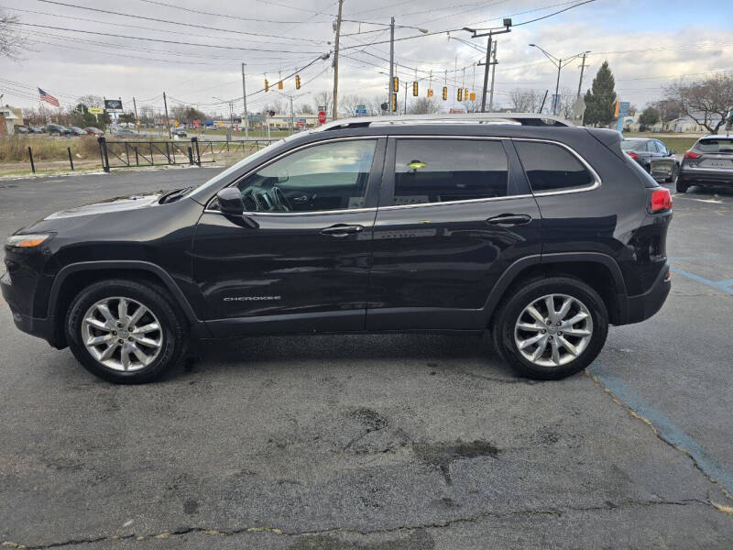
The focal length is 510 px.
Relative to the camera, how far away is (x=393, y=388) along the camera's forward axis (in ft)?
12.0

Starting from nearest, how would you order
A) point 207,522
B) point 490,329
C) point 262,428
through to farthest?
1. point 207,522
2. point 262,428
3. point 490,329

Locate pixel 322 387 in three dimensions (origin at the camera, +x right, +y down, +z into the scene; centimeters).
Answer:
(-31, 80, 368)

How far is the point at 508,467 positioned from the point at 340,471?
91 centimetres

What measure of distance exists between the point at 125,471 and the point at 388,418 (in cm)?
153

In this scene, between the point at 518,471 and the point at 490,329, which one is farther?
the point at 490,329

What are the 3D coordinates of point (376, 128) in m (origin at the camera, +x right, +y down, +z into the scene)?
(0.07, -1.03, 3.64)

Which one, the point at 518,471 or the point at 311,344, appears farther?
the point at 311,344

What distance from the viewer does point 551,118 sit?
3.83m

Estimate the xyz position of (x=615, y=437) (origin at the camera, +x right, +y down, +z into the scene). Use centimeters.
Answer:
(148, 97, 305)

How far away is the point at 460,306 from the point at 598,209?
3.82ft

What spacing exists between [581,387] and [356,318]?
1.69 m

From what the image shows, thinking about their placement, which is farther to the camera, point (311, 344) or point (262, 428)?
point (311, 344)

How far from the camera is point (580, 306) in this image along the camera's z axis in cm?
367

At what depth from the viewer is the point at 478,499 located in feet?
8.29

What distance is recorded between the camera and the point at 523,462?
2.82 meters

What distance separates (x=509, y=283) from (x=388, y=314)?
88 centimetres

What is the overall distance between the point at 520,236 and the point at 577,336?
870 mm

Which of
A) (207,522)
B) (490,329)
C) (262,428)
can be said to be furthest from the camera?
(490,329)

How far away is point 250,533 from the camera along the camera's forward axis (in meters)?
2.31

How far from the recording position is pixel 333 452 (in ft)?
9.57

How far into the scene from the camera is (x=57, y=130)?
73.1 metres

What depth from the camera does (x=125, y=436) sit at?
10.1 ft
